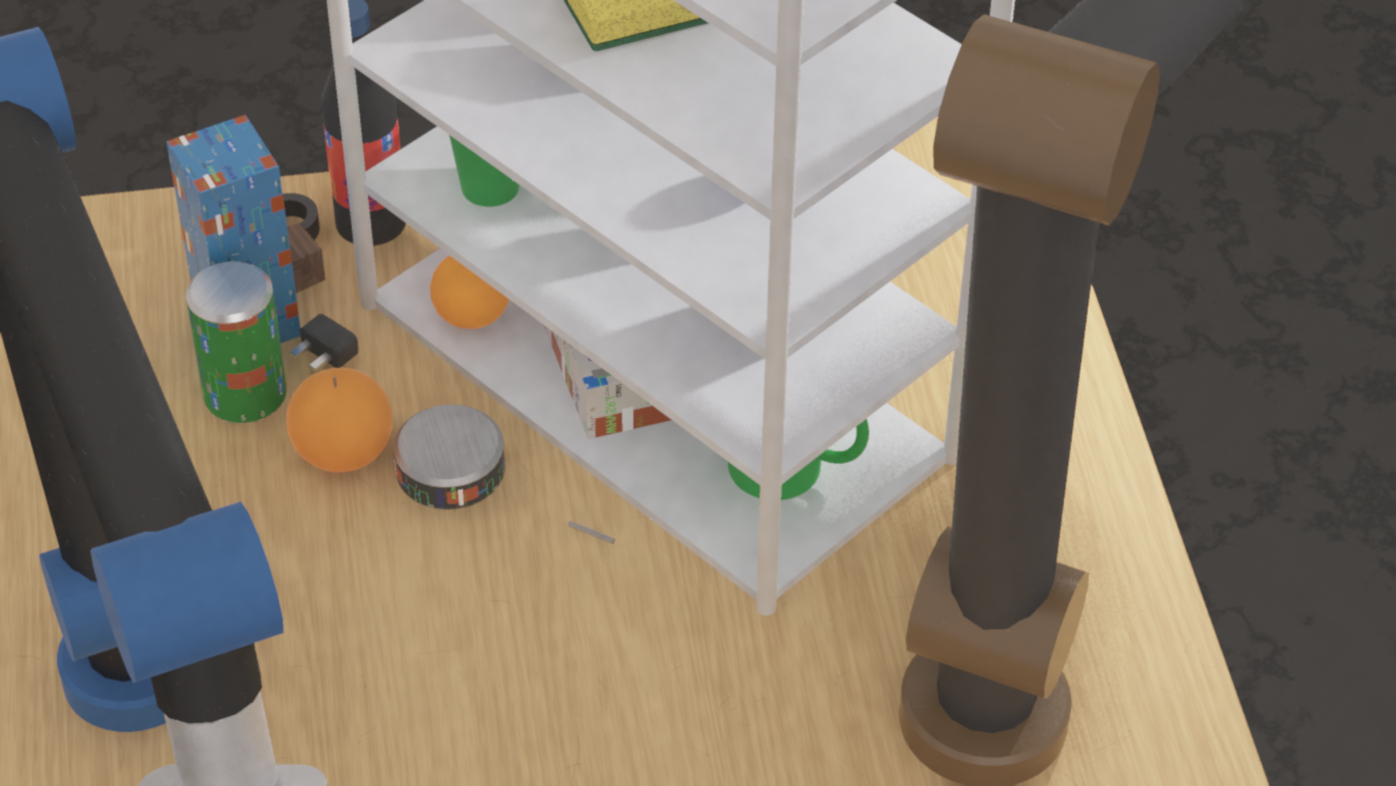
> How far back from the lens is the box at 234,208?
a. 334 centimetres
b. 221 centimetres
b
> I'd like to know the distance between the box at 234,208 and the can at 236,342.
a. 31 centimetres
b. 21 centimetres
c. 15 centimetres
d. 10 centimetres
d
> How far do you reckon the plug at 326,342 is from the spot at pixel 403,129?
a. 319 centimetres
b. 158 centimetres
b
